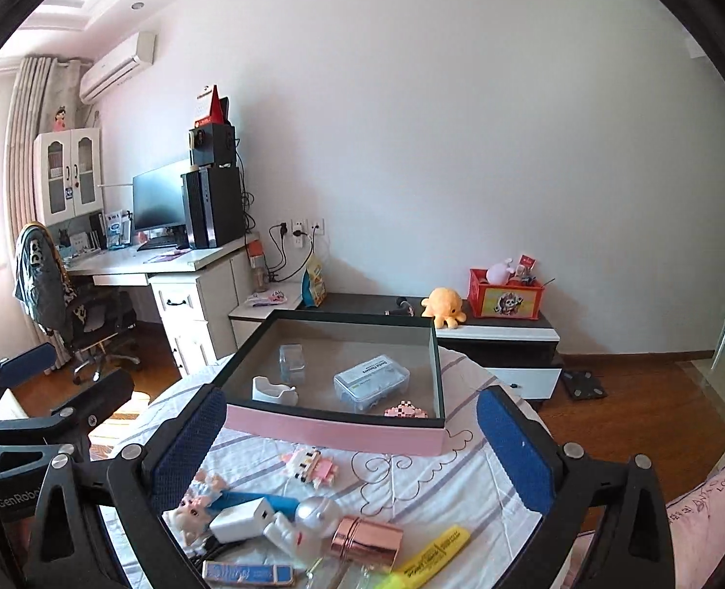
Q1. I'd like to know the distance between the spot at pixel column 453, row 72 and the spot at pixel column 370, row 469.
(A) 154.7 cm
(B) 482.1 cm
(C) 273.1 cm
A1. A

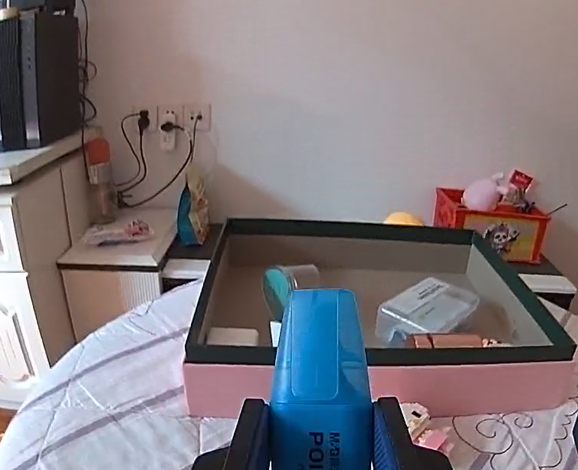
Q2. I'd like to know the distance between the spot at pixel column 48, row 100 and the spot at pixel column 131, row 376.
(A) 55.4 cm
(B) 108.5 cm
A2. B

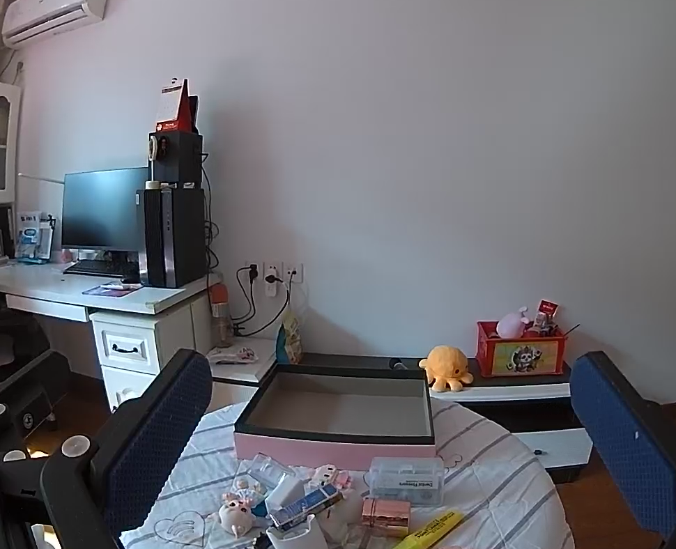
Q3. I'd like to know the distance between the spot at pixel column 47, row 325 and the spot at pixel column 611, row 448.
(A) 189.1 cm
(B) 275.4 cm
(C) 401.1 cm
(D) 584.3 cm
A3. B

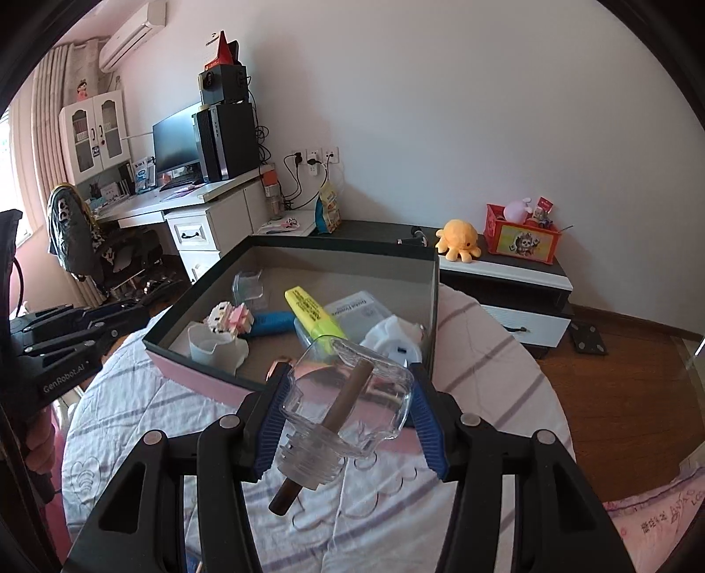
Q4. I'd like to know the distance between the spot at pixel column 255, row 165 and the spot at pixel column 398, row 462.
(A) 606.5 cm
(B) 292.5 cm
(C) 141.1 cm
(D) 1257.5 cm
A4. C

